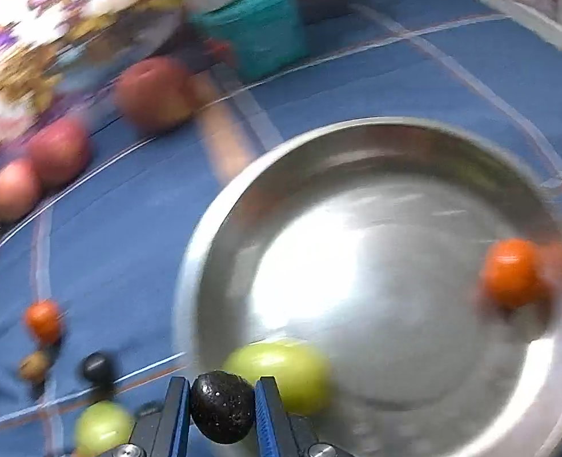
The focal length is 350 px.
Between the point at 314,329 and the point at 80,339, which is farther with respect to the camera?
the point at 80,339

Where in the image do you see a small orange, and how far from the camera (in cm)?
[512, 273], 15.2 cm

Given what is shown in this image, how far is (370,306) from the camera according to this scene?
0.19m

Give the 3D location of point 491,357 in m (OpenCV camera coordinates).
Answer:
(0.119, 0.062, 0.158)

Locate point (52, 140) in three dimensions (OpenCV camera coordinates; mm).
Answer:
(-231, -105, 306)

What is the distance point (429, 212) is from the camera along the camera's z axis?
0.21 m

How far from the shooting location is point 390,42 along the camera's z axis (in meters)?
0.33

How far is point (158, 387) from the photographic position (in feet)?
0.62

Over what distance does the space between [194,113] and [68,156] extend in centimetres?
13.8

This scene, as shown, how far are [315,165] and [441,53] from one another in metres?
0.21

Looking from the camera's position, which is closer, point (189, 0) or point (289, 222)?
point (289, 222)

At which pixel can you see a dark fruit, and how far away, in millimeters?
(223, 406), 102 millimeters

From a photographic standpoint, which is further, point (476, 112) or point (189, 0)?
point (189, 0)

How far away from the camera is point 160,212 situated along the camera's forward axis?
265mm

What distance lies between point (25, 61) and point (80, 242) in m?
0.23

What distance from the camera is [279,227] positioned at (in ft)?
0.75

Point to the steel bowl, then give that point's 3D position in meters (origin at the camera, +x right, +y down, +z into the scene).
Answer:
[392,145], at (0.075, -0.057, 0.225)

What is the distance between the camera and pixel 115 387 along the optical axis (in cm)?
19.6

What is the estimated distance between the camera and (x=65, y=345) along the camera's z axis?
0.22 meters

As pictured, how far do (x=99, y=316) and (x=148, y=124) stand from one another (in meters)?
0.18

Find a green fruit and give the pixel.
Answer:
(280, 373)
